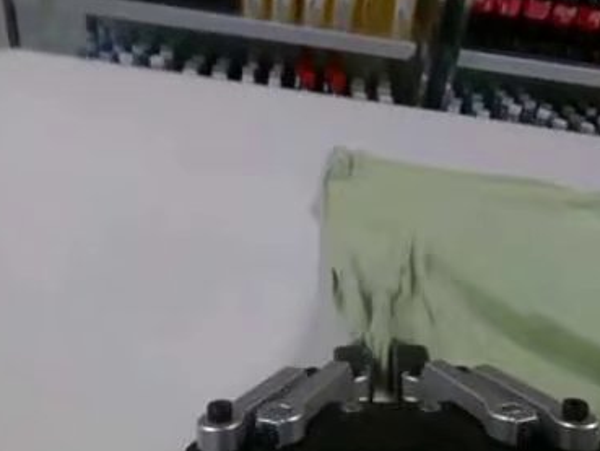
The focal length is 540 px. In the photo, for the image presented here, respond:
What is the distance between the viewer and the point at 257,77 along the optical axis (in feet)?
4.714

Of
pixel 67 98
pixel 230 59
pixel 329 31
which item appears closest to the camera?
pixel 67 98

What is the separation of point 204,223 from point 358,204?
12.2 centimetres

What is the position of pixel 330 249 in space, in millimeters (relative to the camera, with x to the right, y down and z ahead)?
(23, 17, 382)

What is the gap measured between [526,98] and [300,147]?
3.861 ft

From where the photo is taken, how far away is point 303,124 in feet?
1.915

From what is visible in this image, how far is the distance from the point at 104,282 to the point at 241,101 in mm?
333

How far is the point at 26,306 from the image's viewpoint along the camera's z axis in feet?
1.035

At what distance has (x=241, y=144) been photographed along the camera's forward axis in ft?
1.728

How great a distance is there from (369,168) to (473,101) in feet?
3.624

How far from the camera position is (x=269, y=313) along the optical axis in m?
0.330

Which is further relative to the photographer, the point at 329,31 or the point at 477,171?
the point at 329,31

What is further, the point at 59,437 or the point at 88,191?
the point at 88,191

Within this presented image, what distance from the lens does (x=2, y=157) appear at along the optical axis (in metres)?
0.453

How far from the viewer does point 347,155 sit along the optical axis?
51.2 cm

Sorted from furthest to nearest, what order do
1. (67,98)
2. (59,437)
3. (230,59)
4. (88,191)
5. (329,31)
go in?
1. (230,59)
2. (329,31)
3. (67,98)
4. (88,191)
5. (59,437)

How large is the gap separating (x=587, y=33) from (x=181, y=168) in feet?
4.114

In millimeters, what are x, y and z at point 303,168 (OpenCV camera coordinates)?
(4, -52, 498)

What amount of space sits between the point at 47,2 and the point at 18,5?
7.5cm

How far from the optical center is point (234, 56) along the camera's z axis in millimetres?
1569

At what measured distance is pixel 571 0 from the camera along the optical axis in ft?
4.157

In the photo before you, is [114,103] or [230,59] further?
[230,59]

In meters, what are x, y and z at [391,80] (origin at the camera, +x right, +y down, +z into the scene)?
(0.264, -0.415, 1.524)
